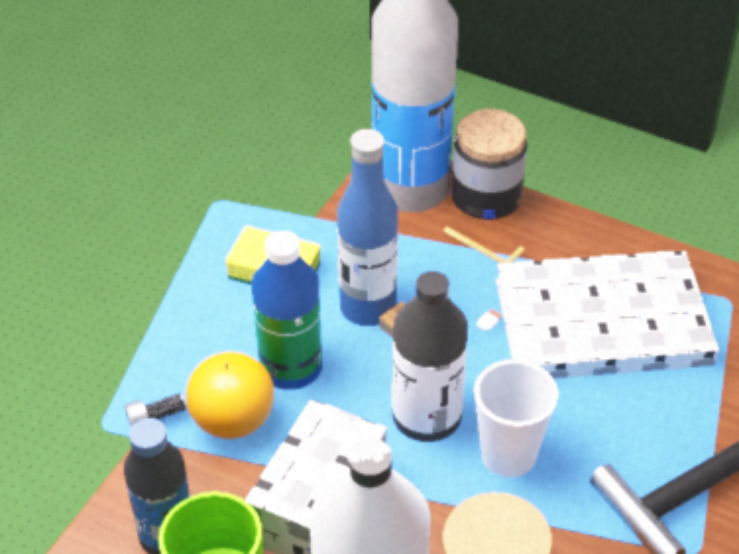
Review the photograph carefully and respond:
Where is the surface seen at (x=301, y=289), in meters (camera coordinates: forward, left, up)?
(1.330, 0.063, -0.012)

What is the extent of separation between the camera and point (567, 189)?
2943 millimetres

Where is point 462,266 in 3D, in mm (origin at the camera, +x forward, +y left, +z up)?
(1535, -101, 12)

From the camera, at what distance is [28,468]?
2.473m

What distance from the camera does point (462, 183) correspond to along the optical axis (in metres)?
1.556

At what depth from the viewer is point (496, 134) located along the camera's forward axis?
1.529m

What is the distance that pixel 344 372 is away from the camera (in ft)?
4.709

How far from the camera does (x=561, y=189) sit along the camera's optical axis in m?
2.943

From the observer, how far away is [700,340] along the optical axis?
1427 mm

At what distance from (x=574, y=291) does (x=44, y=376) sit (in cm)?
139.8

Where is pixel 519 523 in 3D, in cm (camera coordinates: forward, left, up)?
(130.5, -13.9, -22.8)

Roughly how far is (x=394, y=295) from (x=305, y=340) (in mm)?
133

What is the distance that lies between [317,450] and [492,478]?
178mm

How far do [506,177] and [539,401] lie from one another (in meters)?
0.306

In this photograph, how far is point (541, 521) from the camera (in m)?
1.307

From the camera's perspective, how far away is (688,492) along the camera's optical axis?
1.307m
